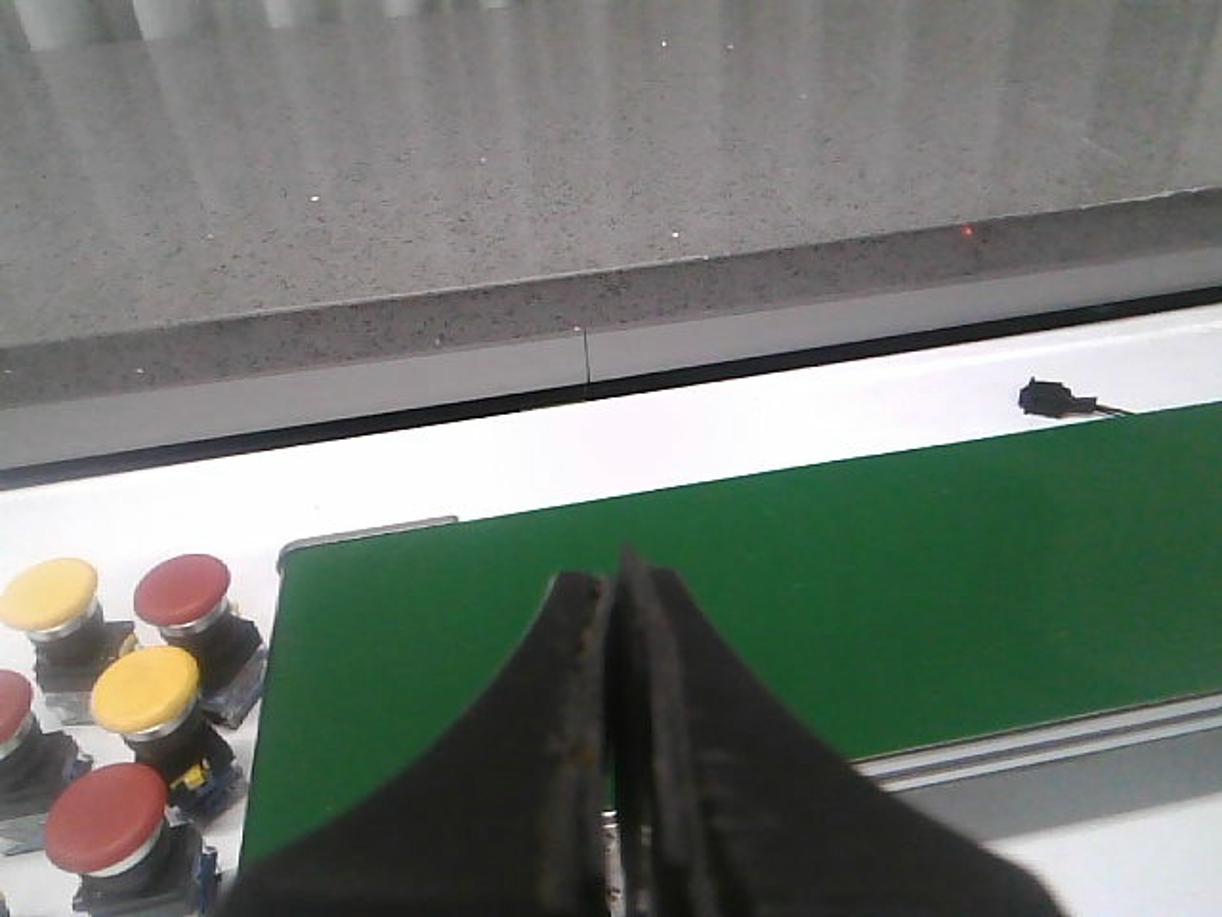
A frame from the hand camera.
1. How far should the jaws open to grab the yellow button at 146,686? (in mm) A rough figure will do. Use a full sentence.
In reality, the yellow button at 146,686 is 38 millimeters wide.
